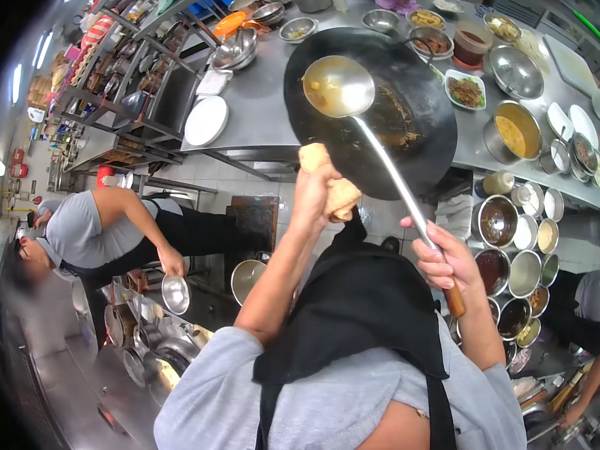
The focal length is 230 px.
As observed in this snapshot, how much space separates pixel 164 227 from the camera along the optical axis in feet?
6.90

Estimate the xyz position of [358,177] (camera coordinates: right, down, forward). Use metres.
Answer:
(0.127, -0.104, 0.486)

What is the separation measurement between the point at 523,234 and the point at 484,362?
52.4cm

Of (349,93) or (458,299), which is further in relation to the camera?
(349,93)

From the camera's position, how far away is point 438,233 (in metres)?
0.29

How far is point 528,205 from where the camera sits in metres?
0.47

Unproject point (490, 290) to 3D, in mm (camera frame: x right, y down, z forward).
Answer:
(618, 217, 541)

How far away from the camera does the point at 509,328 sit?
48.0 centimetres

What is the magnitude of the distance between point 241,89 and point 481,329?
3.685 ft

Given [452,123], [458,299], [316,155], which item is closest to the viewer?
[458,299]

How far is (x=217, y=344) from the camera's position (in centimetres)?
28.0

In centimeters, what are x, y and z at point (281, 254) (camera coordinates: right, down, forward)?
(-2.9, 4.6, 36.6)

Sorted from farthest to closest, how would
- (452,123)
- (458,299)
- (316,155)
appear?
(452,123) → (316,155) → (458,299)

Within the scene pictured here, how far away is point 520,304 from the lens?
0.47 meters

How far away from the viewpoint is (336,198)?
0.36 m

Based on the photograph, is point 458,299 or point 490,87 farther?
point 490,87

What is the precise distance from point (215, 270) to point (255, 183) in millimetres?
857

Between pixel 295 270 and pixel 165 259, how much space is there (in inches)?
25.85

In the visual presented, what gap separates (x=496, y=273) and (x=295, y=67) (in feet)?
2.70

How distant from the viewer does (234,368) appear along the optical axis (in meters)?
0.22

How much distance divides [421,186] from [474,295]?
0.31 metres

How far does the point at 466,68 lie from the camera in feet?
1.74
